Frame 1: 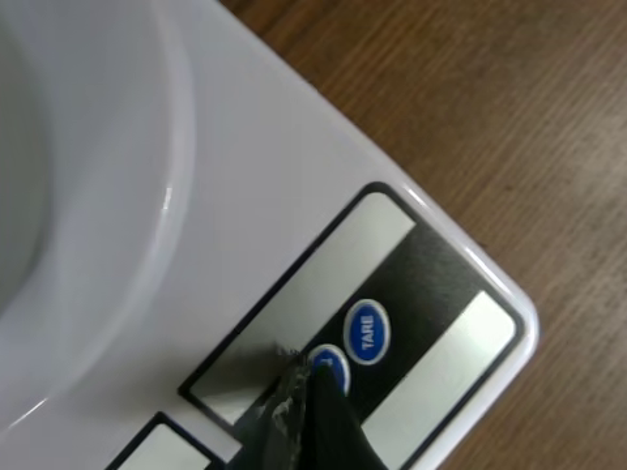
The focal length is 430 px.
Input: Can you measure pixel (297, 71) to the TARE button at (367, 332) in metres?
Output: Estimated: 0.078 m.
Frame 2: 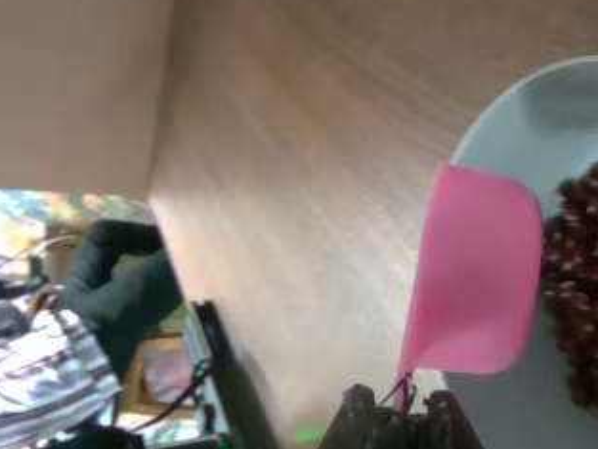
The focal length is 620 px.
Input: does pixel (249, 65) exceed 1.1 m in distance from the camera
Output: No
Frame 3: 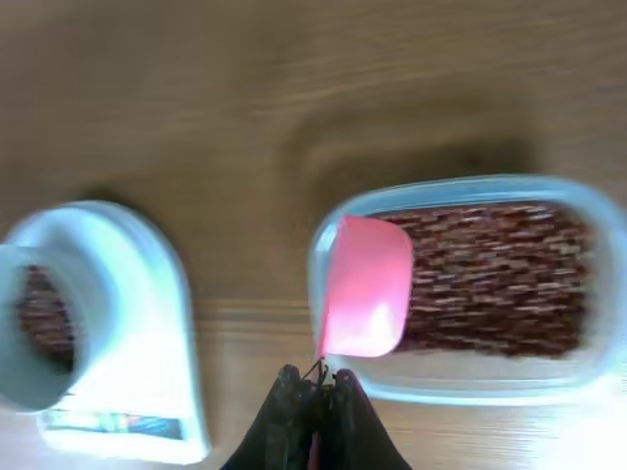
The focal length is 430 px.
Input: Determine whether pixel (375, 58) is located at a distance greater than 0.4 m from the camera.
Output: No
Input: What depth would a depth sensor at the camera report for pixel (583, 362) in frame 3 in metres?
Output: I'd estimate 0.219 m.
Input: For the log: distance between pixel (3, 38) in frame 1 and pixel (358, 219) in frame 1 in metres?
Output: Around 0.082 m.
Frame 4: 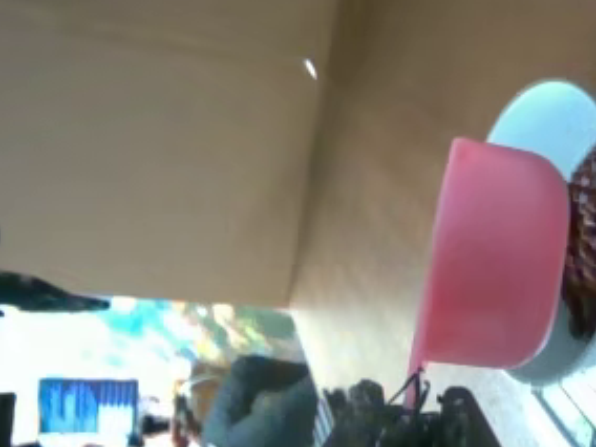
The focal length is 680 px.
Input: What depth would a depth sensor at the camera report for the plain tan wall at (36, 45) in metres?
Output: I'd say 0.977 m.
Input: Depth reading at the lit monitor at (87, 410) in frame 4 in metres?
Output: The camera is 2.698 m from the lit monitor at (87, 410) in frame 4.
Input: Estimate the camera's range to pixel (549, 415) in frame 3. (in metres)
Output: 0.284 m.
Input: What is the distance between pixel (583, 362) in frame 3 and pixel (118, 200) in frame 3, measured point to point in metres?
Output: I'd say 0.348 m.
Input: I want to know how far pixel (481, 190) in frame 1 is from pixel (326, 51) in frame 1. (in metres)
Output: The distance is about 0.062 m.
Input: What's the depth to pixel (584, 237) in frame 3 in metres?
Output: The camera is 0.217 m from pixel (584, 237) in frame 3.
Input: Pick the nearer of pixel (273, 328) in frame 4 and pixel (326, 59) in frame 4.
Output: Going with pixel (326, 59) in frame 4.
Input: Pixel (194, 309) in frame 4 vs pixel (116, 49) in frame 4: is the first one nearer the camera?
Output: No
